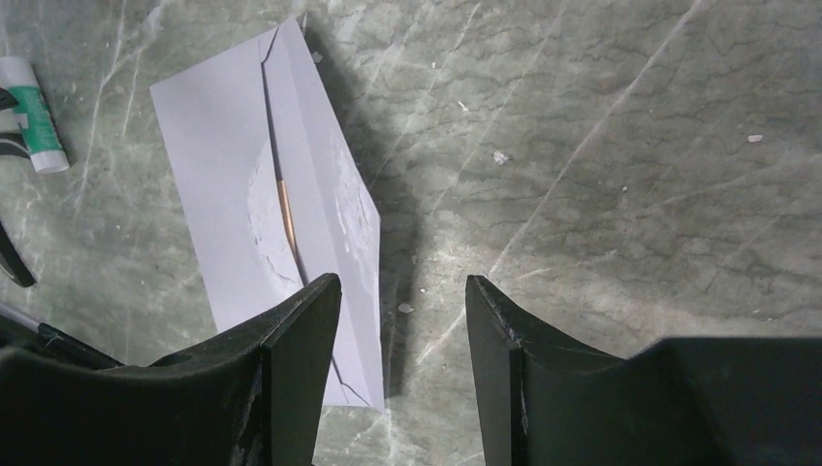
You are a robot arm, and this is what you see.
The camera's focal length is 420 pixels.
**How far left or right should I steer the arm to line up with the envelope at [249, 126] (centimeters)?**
left by 9.3 centimeters

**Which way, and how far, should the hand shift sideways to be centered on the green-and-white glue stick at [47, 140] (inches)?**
left by 10.4 inches

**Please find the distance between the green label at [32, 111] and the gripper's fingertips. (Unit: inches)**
approx. 12.9 inches

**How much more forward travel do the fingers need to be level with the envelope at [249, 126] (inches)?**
approx. 4.8 inches

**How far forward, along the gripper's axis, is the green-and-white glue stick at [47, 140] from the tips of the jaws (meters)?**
approx. 0.162 meters

